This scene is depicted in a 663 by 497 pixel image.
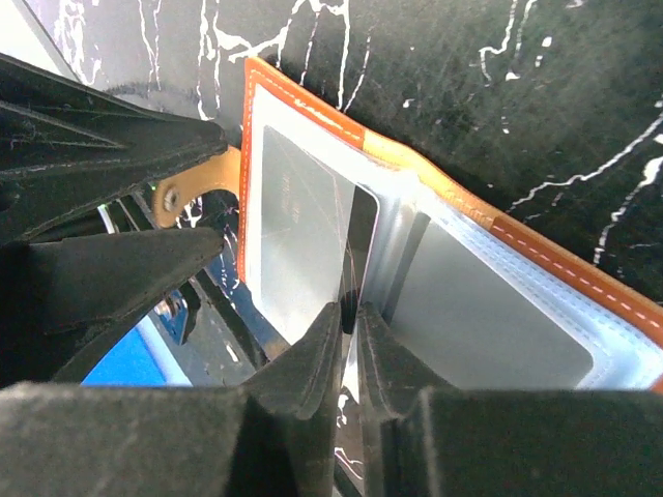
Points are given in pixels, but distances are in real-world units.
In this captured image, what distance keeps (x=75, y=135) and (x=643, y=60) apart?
0.147 m

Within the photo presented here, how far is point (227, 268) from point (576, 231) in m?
0.178

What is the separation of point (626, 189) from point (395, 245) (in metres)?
0.059

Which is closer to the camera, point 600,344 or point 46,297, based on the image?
point 600,344

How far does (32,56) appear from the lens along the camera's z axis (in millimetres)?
367

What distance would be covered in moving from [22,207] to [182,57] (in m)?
0.103

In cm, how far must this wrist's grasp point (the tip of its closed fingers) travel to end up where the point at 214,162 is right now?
7.9

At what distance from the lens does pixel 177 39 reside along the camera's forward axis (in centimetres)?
18.9

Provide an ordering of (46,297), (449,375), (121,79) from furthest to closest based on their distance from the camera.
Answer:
(121,79) → (46,297) → (449,375)

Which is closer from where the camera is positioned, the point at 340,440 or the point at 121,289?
the point at 340,440

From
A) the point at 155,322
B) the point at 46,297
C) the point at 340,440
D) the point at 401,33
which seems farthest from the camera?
the point at 155,322

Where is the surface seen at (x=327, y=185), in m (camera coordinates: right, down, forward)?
(-0.001, -0.019, 0.140)

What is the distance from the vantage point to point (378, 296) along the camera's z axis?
0.141 metres

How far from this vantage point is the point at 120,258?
0.622 ft

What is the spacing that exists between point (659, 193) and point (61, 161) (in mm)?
152

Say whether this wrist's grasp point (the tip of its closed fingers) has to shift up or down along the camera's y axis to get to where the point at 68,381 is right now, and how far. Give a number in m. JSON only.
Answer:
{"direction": "down", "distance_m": 0.026}

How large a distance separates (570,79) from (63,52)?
33.0cm

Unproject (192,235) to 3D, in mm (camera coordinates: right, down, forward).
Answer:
(-62, -6, 203)

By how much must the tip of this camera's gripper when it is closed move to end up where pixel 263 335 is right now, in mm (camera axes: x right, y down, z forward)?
(-41, 25, 86)

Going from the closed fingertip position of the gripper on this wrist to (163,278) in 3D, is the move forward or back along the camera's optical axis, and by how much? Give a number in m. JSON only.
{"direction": "forward", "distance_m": 0.036}

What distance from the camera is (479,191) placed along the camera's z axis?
109mm

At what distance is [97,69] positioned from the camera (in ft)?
0.891

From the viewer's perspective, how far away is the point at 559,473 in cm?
2.9

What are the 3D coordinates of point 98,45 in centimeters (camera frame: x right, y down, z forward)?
(-12.9, -11.3, 25.6)

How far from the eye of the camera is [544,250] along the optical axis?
0.099 metres

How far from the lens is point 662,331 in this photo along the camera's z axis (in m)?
0.086

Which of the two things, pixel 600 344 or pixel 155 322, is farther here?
pixel 155 322
